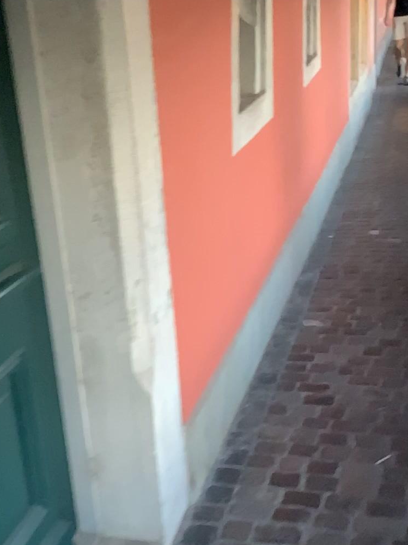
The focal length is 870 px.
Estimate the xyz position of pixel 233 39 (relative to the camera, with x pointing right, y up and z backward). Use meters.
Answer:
(0.10, 0.77, -2.95)

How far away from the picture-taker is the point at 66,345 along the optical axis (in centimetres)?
213

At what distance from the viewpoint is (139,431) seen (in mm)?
2167

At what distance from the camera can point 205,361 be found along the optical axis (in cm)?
262

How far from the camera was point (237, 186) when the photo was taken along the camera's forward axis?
308 centimetres

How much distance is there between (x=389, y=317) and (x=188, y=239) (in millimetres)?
1622

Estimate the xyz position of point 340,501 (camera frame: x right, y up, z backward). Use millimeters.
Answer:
(385, -646, -2442)

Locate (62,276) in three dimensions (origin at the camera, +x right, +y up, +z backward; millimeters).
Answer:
(-335, -10, -2066)

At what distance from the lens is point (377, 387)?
10.3ft

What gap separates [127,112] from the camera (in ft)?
6.54

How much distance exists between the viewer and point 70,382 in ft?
7.08

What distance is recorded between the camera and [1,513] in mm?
1863

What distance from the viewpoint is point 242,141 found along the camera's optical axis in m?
3.18
